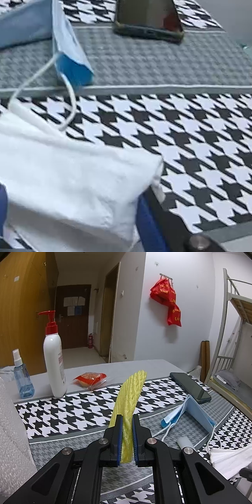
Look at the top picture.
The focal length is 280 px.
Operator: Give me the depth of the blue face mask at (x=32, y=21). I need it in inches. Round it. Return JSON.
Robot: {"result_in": 9}
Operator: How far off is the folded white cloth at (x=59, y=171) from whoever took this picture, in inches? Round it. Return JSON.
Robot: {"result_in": 5}
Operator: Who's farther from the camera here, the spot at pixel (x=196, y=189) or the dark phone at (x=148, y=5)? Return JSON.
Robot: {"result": "dark phone at (x=148, y=5)"}
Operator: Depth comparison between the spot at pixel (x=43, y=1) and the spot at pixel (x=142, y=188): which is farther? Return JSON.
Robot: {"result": "spot at pixel (x=43, y=1)"}
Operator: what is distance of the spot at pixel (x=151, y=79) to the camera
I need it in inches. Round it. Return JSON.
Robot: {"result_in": 9}
